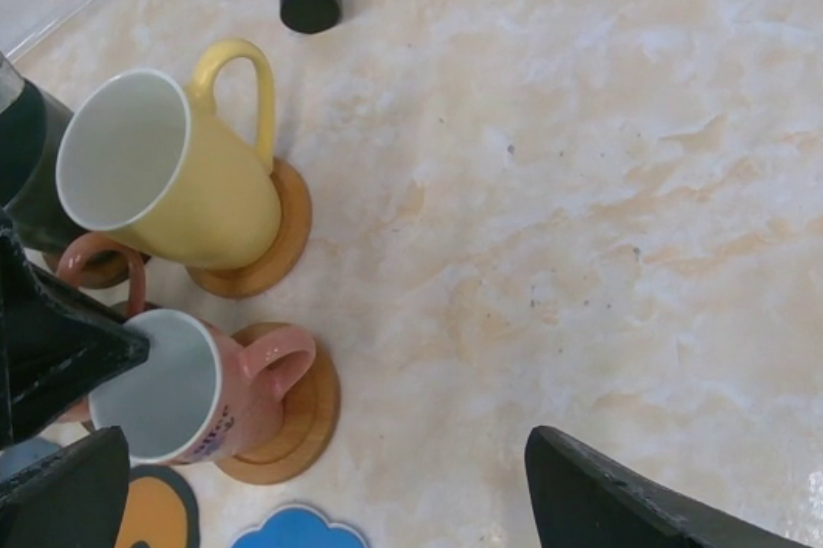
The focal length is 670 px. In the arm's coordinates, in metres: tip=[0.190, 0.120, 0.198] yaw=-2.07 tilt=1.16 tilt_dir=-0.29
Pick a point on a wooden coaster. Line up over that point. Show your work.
Wooden coaster: at (231, 284)
Spot straight below the gripper: (501, 481)
Gap right in the image ≈ -0.150 m
Gap up in the image ≈ 0.116 m
Image right, in the arm's axes = (cos(yaw), sin(yaw)) = (cos(-2.07), sin(-2.07)) = (-0.479, -0.878)
Image up, in the arm's axes = (-sin(yaw), cos(yaw)) = (0.878, -0.479)
Move = gap right · image right + gap up · image up = -0.150 · (-0.479, -0.878) + 0.116 · (0.878, -0.479) = (0.174, 0.076) m
New position = tip + move = (0.190, 0.120) + (0.174, 0.076) = (0.364, 0.196) m
Distance to move = √(0.174² + 0.076²) = 0.190 m
Already lined up (within 0.02 m)? 0.190 ≥ 0.02, so no
